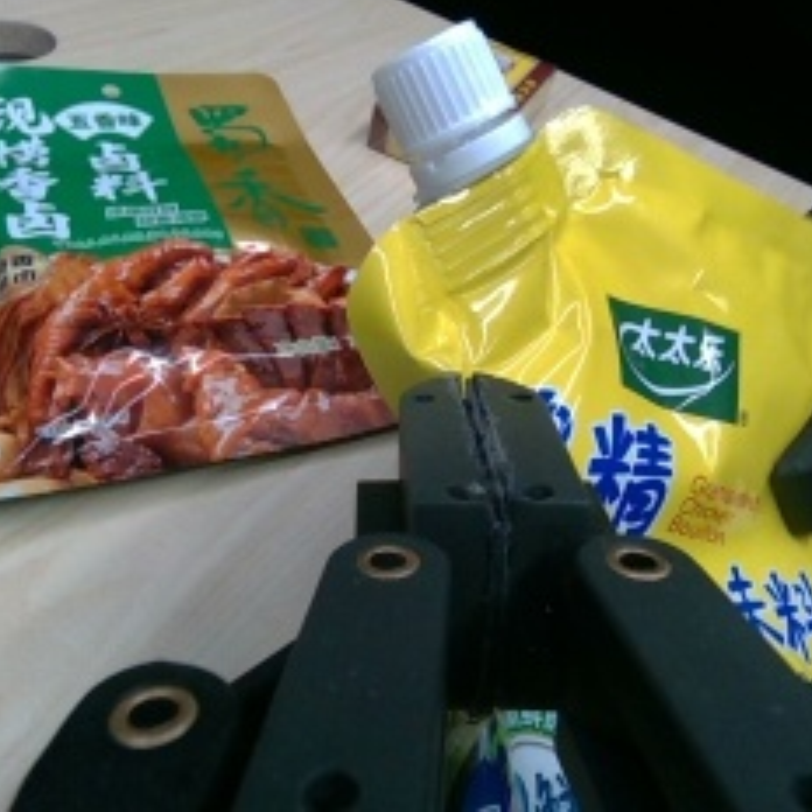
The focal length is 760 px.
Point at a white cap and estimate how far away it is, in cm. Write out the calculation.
Pixel: (446, 103)
Edge pixels: (418, 46), (480, 176)
Size in the image = sqrt((480 - 418)**2 + (176 - 46)**2) = 144 px
True size ~ 2.4 cm
Distance = focal length * true size / size in the image = 760 * 2.4 / 144 = 12.7 cm
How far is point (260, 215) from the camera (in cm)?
30.8
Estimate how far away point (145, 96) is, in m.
0.35
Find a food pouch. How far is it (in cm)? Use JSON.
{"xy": [148, 239], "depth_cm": 27.9}
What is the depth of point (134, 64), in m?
0.39
